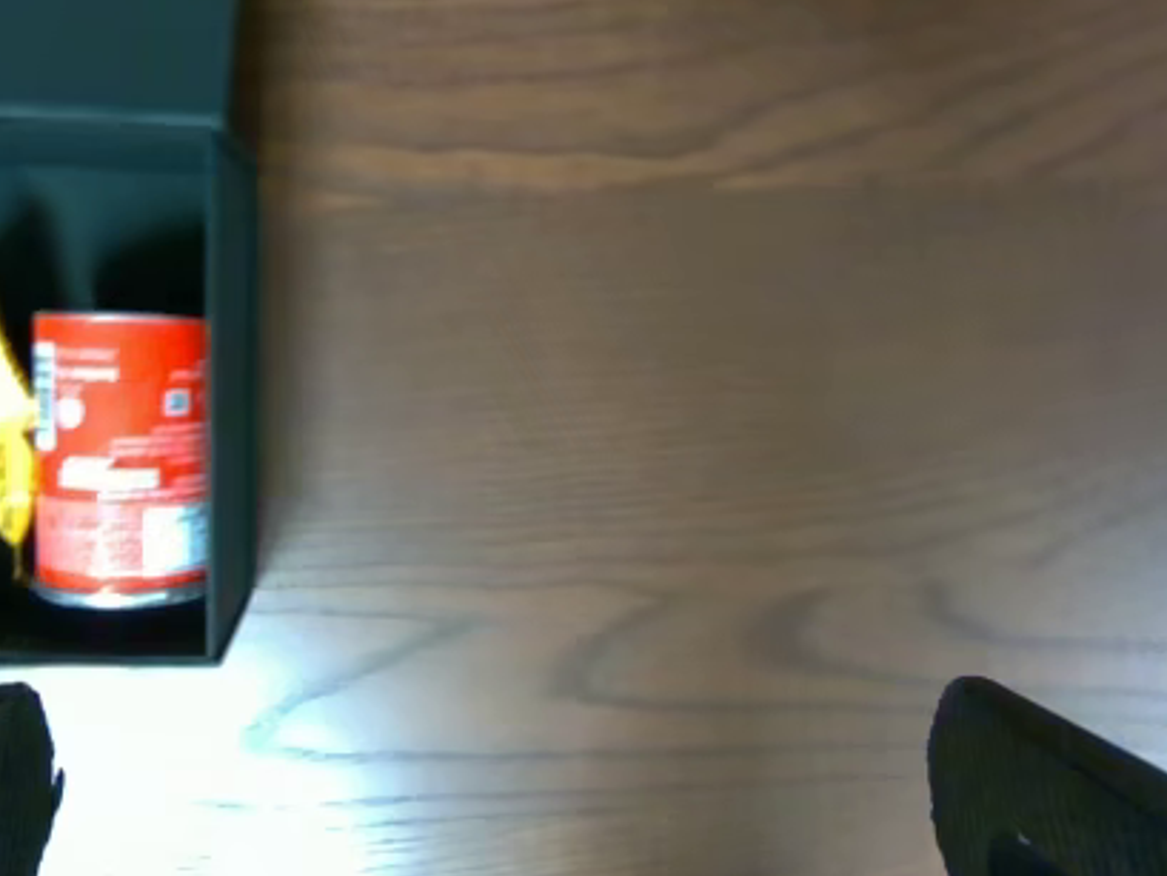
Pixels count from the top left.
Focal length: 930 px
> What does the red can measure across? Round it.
About 6 cm, judging by the image.
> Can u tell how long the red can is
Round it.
10 cm, roughly.
